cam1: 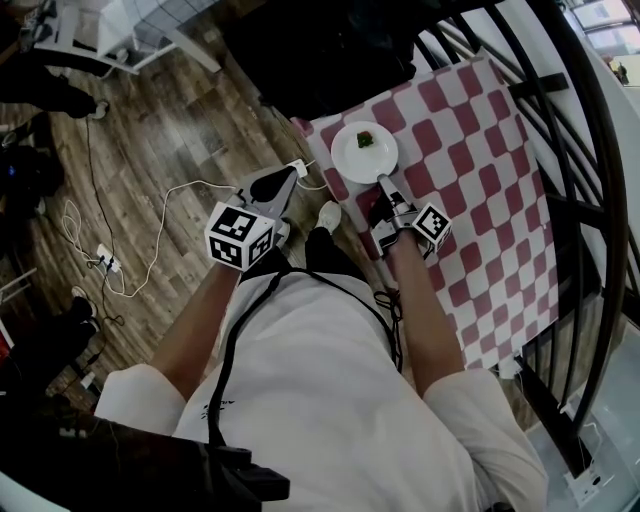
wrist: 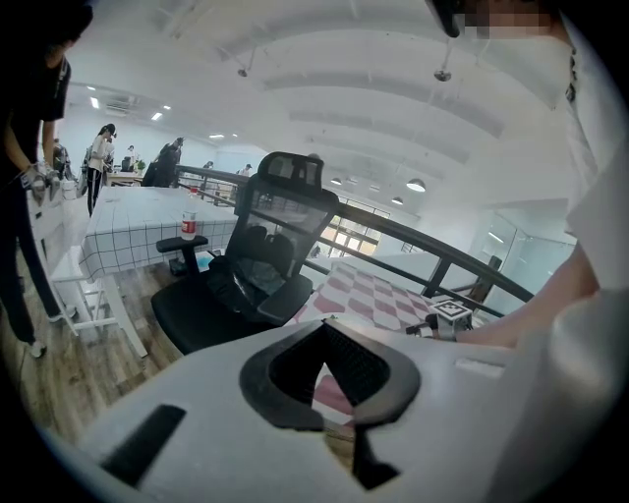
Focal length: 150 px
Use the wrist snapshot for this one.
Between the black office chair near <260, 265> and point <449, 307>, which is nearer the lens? Point <449, 307>.
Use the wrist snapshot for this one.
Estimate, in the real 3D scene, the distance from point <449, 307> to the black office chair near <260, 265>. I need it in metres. Approximately 0.748 m.
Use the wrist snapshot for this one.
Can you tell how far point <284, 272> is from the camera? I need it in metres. Approximately 0.715 m.
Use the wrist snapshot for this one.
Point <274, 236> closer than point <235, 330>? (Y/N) N.
